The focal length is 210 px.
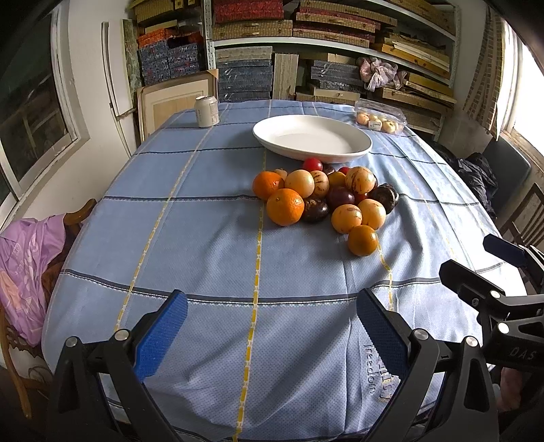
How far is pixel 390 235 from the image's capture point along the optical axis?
268 mm

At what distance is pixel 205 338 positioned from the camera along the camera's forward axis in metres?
0.179

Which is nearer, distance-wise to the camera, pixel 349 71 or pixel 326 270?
pixel 326 270

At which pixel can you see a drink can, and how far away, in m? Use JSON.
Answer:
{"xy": [206, 111], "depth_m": 0.479}

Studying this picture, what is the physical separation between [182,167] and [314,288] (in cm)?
33.4

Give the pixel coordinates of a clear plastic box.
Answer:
(380,118)

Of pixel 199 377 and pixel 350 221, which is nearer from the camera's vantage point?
pixel 199 377

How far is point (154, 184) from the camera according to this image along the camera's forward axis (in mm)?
340

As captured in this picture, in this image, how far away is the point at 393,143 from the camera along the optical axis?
476 mm

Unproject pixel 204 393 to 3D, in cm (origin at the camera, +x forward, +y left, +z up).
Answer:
(13.8, 6.1, -14.4)

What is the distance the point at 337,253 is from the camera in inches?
9.85

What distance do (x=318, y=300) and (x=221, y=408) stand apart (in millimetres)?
146

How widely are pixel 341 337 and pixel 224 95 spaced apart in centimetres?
159.2

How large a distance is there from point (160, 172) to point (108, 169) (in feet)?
3.852

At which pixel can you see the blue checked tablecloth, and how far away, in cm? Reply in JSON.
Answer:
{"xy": [204, 238], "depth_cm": 26.4}

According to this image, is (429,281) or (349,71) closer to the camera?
(429,281)

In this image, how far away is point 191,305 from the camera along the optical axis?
0.664 ft

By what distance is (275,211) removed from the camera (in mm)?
256

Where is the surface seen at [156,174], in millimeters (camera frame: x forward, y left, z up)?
(359, 231, 113)

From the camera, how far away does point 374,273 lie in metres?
0.229
